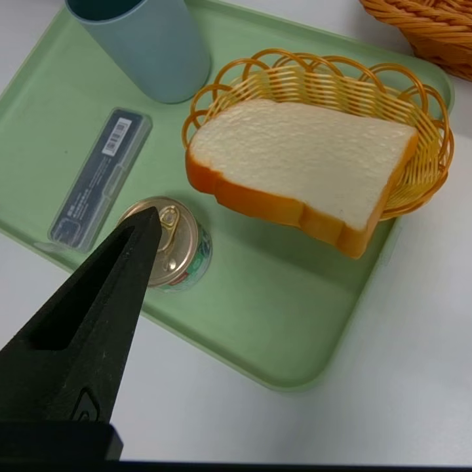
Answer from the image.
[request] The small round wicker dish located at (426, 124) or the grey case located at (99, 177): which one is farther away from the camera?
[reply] The grey case is the more distant one.
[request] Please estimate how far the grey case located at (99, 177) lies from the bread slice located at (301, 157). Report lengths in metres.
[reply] Best guess: 0.184 metres.
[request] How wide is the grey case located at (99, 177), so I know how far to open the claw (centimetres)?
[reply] Something like 3.7 centimetres.
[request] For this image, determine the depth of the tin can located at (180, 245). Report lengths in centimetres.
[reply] Roughly 29.4 centimetres.
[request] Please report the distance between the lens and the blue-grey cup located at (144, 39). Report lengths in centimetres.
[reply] About 29.0 centimetres from the camera.
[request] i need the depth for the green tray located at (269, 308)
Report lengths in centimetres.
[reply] Roughly 30.6 centimetres from the viewpoint.
